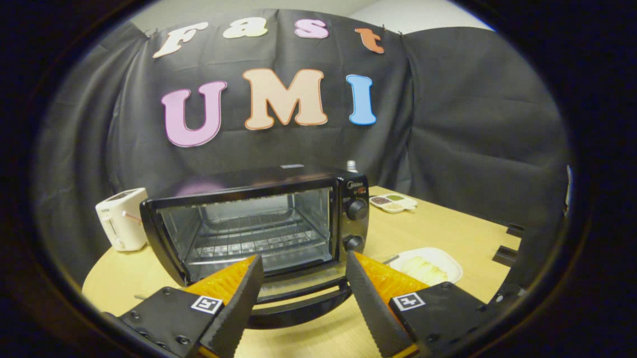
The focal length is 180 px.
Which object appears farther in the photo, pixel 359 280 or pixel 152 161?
pixel 152 161

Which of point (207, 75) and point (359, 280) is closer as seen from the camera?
point (359, 280)

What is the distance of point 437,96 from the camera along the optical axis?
76.5cm

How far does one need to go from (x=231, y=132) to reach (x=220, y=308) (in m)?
0.724

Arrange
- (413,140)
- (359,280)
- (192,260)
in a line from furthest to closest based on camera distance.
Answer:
(413,140)
(192,260)
(359,280)

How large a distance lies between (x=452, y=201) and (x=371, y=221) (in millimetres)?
627

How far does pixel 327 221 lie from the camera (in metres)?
0.292

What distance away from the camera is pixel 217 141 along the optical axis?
0.636 m

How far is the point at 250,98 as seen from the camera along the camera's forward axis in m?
0.646

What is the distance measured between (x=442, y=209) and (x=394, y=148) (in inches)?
21.49

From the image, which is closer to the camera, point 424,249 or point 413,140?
point 424,249

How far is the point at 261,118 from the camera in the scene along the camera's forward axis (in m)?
0.680

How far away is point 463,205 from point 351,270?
3.062 ft

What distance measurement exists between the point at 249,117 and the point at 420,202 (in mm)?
752

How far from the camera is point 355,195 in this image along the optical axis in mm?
278

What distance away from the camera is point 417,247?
0.340 meters

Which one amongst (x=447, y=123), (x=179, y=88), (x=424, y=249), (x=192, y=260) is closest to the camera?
(x=192, y=260)

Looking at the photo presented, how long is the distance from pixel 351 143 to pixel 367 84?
15.51 inches

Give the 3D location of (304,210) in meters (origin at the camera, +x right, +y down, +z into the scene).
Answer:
(-0.030, 0.082, 0.405)

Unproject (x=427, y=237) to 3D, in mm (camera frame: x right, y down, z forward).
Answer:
(274, 161, 374)

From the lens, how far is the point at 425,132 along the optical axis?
2.921ft

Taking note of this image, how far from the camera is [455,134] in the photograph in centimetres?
72.3

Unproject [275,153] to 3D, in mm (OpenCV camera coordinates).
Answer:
(-177, -120, 732)
